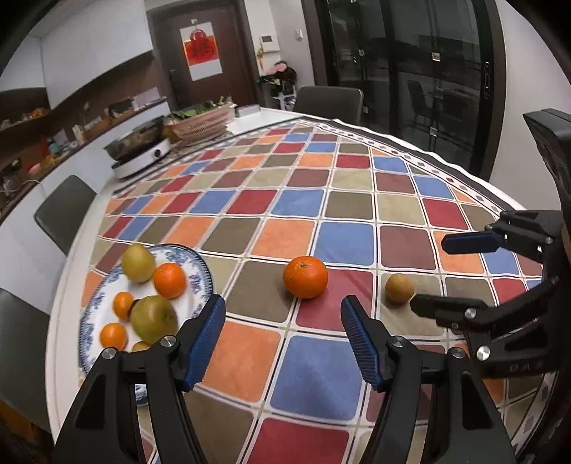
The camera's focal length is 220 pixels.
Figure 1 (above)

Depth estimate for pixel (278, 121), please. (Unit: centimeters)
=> 72.5 centimetres
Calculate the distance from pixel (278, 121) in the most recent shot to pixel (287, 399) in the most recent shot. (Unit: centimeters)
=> 82.0 centimetres
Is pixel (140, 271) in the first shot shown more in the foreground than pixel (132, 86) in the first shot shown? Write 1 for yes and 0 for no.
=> 1
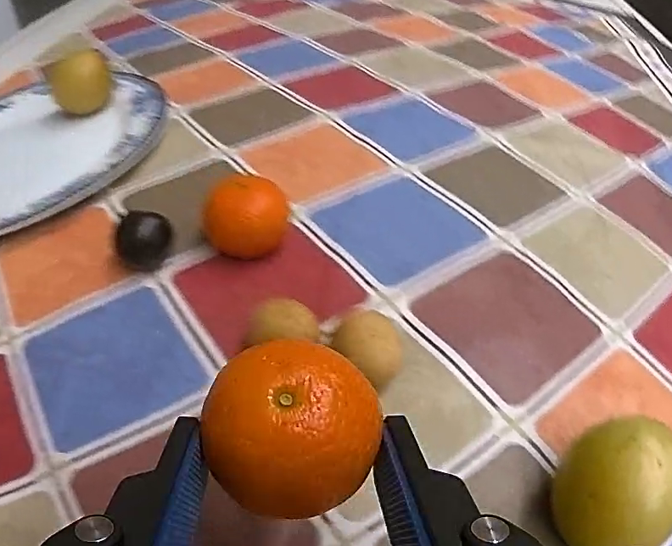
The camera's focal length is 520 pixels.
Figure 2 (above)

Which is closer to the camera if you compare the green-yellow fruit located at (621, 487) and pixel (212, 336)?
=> the green-yellow fruit located at (621, 487)
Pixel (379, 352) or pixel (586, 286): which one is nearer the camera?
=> pixel (379, 352)
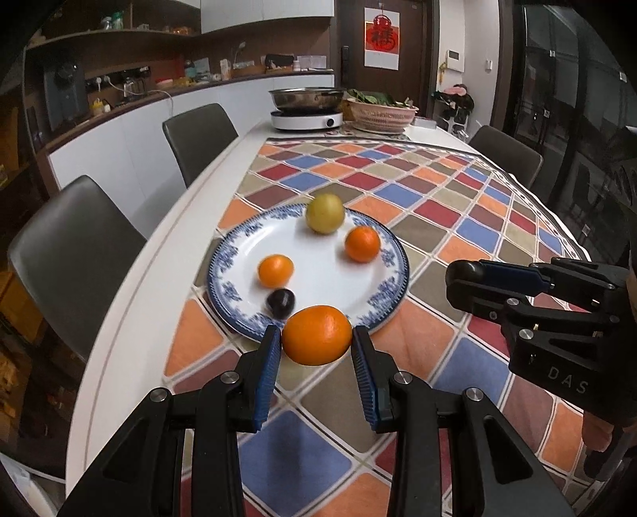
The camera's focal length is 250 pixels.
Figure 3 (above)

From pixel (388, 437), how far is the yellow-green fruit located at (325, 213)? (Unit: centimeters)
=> 23.4 centimetres
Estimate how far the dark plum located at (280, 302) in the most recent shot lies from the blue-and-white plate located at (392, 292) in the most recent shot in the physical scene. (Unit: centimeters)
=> 10.5 centimetres
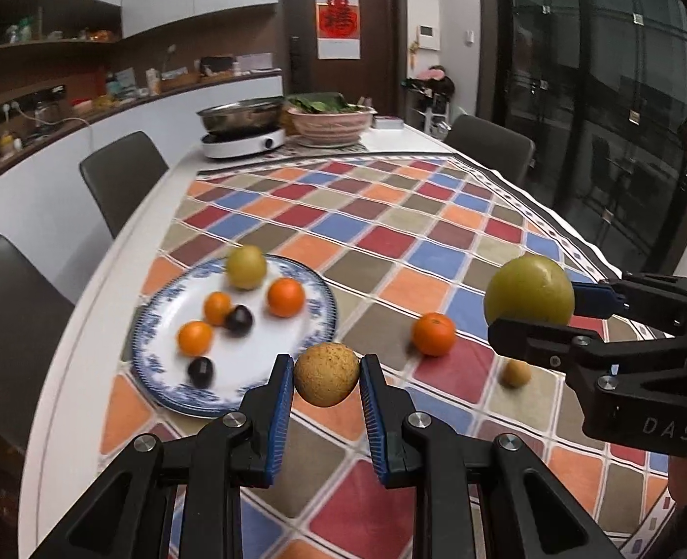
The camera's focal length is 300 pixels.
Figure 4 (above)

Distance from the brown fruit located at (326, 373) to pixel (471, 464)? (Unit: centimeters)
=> 6.2 centimetres
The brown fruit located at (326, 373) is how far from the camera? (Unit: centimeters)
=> 10.8 centimetres
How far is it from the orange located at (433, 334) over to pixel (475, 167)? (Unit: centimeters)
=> 64.2 centimetres
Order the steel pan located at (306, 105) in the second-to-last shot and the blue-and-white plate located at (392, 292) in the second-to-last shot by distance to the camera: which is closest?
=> the blue-and-white plate
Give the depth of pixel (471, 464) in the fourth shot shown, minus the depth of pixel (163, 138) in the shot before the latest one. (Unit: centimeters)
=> -82.0 centimetres
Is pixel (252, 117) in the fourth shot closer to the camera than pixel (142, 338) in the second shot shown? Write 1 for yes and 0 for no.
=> 0
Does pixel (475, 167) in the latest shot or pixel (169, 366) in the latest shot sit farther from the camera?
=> pixel (475, 167) in the latest shot
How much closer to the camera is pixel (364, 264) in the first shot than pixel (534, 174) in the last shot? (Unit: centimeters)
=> 127.6 centimetres
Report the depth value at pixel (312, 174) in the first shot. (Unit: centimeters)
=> 37.4 centimetres
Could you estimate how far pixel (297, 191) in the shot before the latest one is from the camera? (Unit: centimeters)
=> 39.5 centimetres
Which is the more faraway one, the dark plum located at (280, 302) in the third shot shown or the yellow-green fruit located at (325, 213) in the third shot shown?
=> the yellow-green fruit
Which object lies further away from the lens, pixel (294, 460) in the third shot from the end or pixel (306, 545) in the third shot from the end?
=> pixel (306, 545) in the third shot from the end
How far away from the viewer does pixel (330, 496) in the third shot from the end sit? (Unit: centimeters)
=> 10.0 centimetres
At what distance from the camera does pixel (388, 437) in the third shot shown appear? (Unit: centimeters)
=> 14.3 centimetres
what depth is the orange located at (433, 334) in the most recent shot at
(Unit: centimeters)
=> 25.3 centimetres
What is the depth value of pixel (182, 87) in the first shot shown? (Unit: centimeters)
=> 163.1 centimetres
